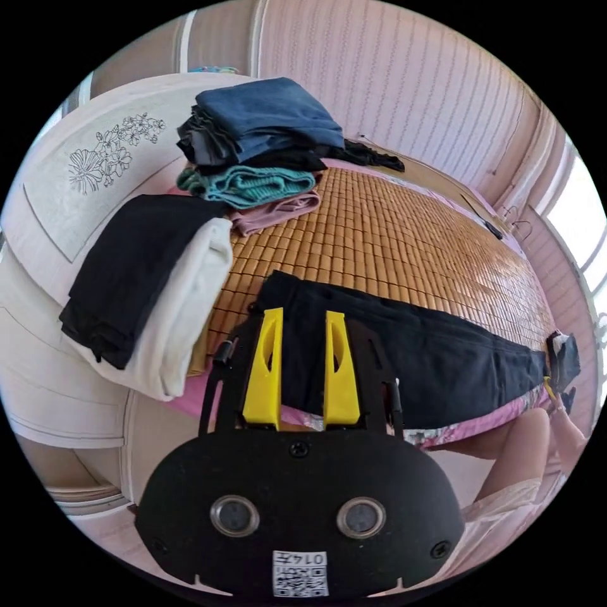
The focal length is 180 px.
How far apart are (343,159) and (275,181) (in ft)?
2.986

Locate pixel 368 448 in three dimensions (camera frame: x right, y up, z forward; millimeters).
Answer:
(20, -45, 46)

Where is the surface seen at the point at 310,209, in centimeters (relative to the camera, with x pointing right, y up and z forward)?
(1.3, 33.5, 54.2)

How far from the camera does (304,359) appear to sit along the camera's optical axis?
31.0 centimetres

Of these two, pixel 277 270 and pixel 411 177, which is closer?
pixel 277 270

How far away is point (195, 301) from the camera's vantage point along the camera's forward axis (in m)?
0.262

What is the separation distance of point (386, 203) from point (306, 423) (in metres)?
0.856

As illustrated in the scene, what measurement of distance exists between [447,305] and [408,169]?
4.828 feet

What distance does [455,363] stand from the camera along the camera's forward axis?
1.035ft

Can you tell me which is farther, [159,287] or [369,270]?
[369,270]

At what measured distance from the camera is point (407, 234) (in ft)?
1.847

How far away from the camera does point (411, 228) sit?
591 millimetres

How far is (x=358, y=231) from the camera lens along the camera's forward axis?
53.5 cm

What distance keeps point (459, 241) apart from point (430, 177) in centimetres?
113.1

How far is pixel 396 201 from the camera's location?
0.693 meters

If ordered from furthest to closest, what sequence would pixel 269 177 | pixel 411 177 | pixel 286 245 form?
pixel 411 177
pixel 286 245
pixel 269 177

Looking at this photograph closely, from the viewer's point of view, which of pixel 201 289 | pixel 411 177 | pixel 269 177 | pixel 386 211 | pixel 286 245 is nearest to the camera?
pixel 201 289

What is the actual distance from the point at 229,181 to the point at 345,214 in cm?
40.1

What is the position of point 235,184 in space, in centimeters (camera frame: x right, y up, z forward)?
(-17.5, 31.0, 35.6)

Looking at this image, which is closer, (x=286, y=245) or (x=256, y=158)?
(x=256, y=158)

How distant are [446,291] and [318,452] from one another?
24.01 inches

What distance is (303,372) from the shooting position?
29.8 cm

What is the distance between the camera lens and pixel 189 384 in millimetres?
298
